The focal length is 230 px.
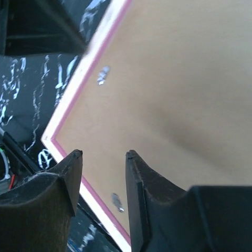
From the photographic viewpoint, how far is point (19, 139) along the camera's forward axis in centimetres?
38.0

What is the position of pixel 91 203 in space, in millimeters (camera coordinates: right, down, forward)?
(-43, 96, 277)

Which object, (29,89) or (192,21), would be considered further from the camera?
(29,89)

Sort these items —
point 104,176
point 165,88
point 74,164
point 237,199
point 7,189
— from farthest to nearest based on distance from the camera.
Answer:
point 7,189
point 104,176
point 165,88
point 74,164
point 237,199

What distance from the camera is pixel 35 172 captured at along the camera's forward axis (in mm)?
368

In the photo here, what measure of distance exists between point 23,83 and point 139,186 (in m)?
0.319

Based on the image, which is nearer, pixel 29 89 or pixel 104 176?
pixel 104 176

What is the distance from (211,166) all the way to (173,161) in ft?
0.117

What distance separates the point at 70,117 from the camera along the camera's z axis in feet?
0.939

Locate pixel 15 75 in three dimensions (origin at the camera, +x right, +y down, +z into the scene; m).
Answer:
(-0.179, -0.082, 0.357)

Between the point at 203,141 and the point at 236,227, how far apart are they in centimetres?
18.4

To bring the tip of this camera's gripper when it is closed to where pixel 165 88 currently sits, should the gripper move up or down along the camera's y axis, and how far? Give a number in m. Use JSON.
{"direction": "up", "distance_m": 0.054}

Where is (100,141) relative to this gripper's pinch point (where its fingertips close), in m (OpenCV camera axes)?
(-0.014, -0.001, 0.115)

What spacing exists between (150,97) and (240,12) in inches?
3.85

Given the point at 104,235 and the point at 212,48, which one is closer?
the point at 212,48

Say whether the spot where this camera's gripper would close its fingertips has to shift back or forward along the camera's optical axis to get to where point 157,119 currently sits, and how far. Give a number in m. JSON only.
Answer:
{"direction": "forward", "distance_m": 0.077}

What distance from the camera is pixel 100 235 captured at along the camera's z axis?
1.010 ft

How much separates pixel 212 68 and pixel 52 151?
21.8 cm

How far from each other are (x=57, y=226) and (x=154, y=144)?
0.157 meters

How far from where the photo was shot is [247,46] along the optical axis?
0.177m

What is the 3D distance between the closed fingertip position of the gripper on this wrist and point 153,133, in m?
0.093

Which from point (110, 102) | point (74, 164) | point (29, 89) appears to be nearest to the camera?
point (74, 164)

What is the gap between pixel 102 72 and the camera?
0.808 feet

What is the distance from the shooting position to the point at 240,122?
0.617ft

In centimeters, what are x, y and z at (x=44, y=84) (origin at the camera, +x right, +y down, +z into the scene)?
(-11.7, -5.9, 32.0)

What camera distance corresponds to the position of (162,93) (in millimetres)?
216

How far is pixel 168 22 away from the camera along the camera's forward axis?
200 millimetres
